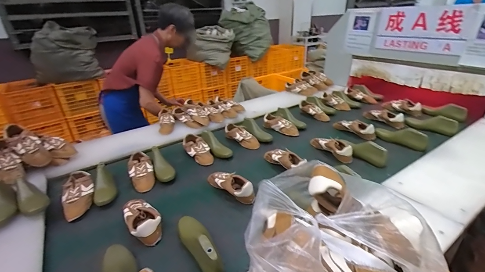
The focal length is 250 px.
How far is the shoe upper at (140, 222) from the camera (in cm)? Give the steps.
Endpoints: (143, 199), (143, 243)
Physical size ~ 14.1 cm
Size in pixels = 243 - 199 = 44 px
Depth = focal length * physical size / size in pixels = 250 * 14.1 / 44 = 80.1 cm
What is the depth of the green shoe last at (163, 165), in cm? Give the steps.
Endpoints: (151, 148), (175, 178)
Physical size ~ 16.2 cm
Size in pixels = sqrt((175 - 151)**2 + (178 - 148)**2) = 38 px
Depth = focal length * physical size / size in pixels = 250 * 16.2 / 38 = 106.6 cm
